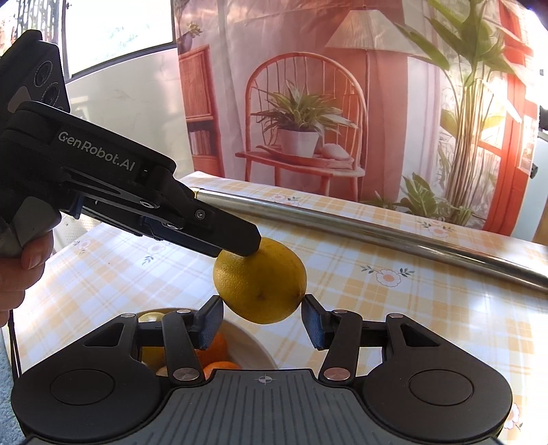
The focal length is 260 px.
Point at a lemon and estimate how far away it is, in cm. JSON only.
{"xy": [263, 286], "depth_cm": 12.3}
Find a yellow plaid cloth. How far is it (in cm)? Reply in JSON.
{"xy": [111, 272], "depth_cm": 32.2}
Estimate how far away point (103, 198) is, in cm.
9.9
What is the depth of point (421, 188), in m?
0.61
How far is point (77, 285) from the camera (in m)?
0.30
